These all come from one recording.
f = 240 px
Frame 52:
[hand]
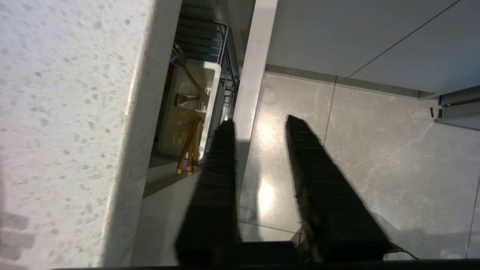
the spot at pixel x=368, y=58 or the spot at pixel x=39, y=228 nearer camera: the spot at pixel x=39, y=228
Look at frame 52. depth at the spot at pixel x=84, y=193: 14 centimeters
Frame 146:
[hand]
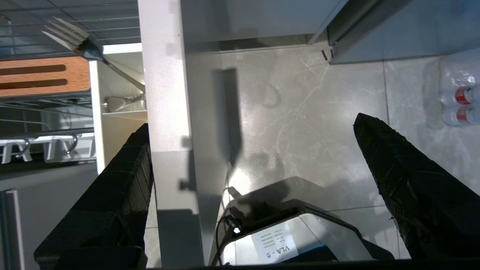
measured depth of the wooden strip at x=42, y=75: 29 centimeters
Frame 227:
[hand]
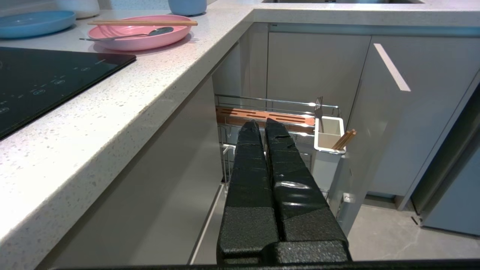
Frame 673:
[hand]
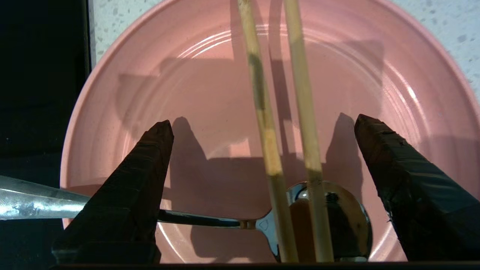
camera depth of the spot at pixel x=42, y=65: 16 centimeters
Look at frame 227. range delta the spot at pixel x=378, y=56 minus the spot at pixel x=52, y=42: 9 centimeters
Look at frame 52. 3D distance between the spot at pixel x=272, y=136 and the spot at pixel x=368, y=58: 42 centimeters
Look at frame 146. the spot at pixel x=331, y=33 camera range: 79 centimeters
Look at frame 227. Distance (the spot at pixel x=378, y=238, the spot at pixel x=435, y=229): 25 centimeters
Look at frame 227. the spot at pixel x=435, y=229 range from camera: 102 centimeters
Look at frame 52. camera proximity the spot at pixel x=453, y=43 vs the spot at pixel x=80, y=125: the spot at pixel x=80, y=125
